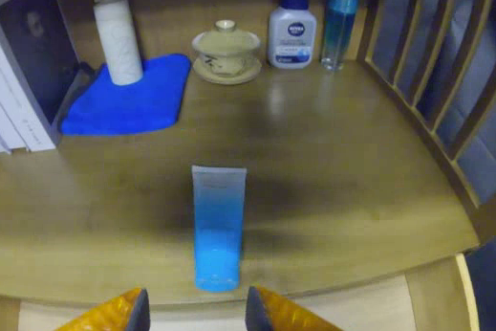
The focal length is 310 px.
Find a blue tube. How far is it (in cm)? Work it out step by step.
Pixel: (219, 229)
Endpoints: (193, 228), (242, 231)
Size in the image = sqrt((242 - 193)^2 + (231 - 228)^2) = 49 px
Actual size: about 3.4 cm
Depth = focal length * actual size / size in the image = 310 * 3.4 / 49 = 21.5 cm
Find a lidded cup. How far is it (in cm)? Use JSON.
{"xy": [226, 52], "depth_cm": 32.3}
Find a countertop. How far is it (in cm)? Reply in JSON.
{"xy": [349, 186], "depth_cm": 24.9}
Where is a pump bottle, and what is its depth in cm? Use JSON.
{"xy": [116, 28], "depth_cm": 31.6}
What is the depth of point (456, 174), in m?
0.23
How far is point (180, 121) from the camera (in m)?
0.32
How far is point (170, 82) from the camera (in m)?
0.36
